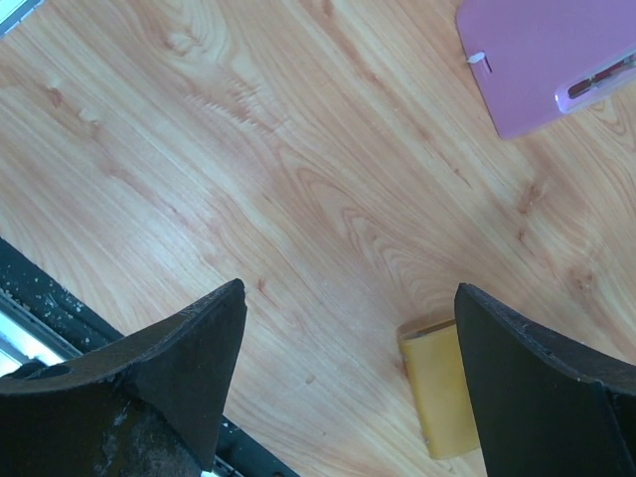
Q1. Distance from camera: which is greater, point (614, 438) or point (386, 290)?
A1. point (386, 290)

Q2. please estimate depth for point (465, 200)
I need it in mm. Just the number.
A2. 325

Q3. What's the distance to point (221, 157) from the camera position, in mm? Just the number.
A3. 298

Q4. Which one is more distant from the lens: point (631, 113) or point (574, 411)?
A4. point (631, 113)

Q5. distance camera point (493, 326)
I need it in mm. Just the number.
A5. 108

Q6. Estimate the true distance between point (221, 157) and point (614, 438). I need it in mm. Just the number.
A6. 277

